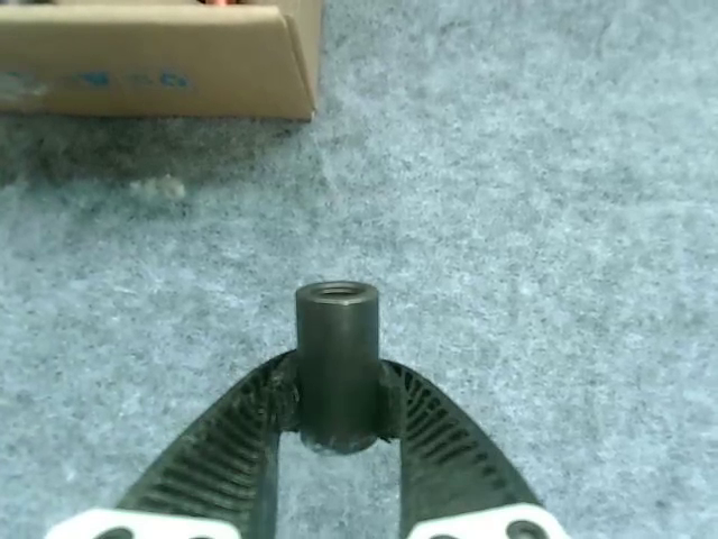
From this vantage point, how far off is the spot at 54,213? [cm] 16.8 cm.
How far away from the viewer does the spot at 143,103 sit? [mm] 163 mm.
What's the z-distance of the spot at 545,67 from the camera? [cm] 17.3 cm.
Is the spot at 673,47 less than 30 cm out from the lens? Yes.
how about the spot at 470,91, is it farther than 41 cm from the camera No.
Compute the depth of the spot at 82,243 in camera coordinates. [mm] 166 mm.
